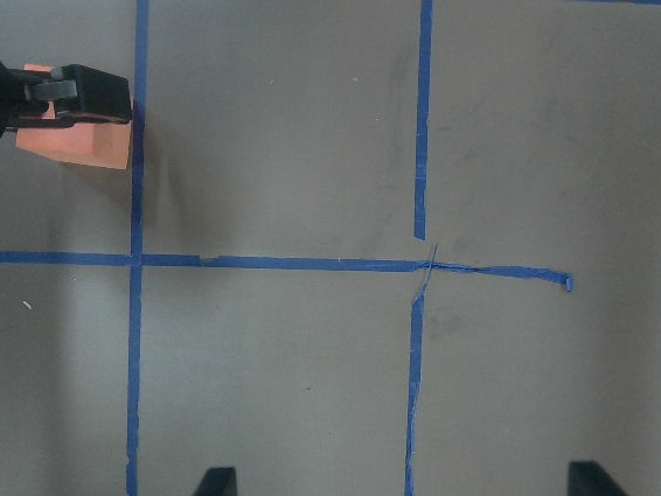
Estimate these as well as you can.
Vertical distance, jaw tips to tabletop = 31.6 centimeters
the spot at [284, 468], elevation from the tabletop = 0.0 centimeters
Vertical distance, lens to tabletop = 47.4 centimeters
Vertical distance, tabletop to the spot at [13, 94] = 14.4 centimeters
